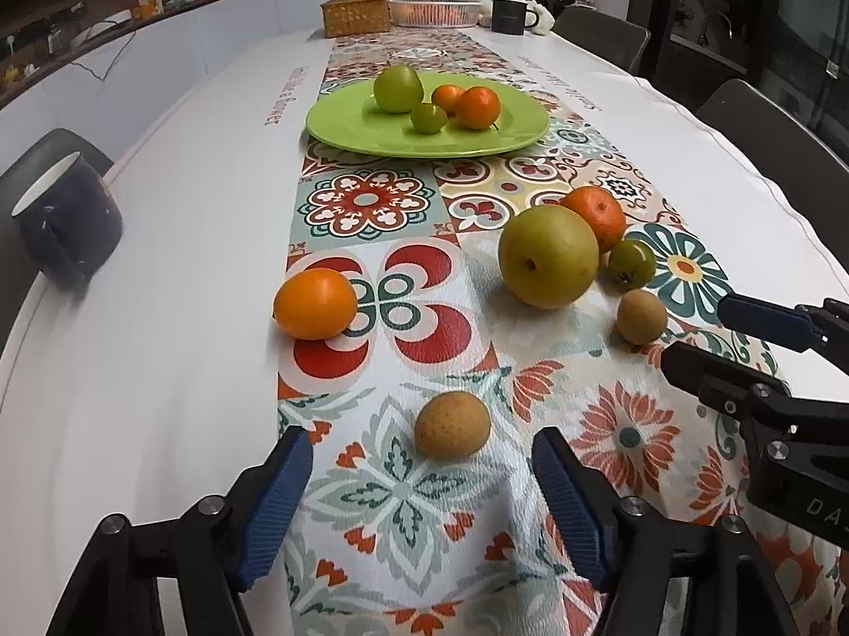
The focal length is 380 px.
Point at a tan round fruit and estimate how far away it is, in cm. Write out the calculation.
Pixel: (451, 424)
Endpoints: (413, 426), (491, 426)
Size in the image = 491 - 413 = 78 px
Actual size ≈ 2.8 cm
Distance = focal length × actual size / size in the image = 380 × 2.8 / 78 = 13.6 cm
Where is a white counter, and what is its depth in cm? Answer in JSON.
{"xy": [169, 298], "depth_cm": 19.1}
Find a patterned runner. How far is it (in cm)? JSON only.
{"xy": [401, 504], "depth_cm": 13.0}
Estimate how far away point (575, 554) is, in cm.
7.6
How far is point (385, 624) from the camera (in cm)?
10.3
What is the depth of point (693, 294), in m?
0.189
